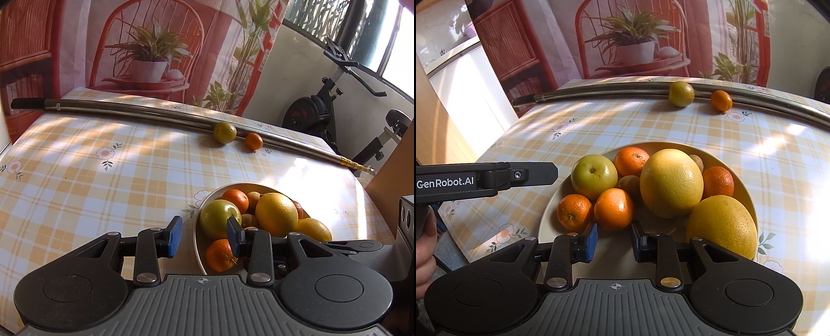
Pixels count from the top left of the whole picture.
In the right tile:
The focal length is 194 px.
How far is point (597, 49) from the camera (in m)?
0.572
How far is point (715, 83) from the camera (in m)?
0.367
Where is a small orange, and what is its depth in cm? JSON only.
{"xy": [722, 100], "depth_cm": 26.3}
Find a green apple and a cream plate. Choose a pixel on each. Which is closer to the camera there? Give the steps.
Green apple: pixel (593, 175), depth ~ 18.5 cm
Cream plate: pixel (743, 192), depth ~ 14.8 cm
Depths: 14.8 < 18.5
Answer: cream plate
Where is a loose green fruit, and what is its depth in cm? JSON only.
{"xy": [681, 94], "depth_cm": 28.6}
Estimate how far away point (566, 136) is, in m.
0.332
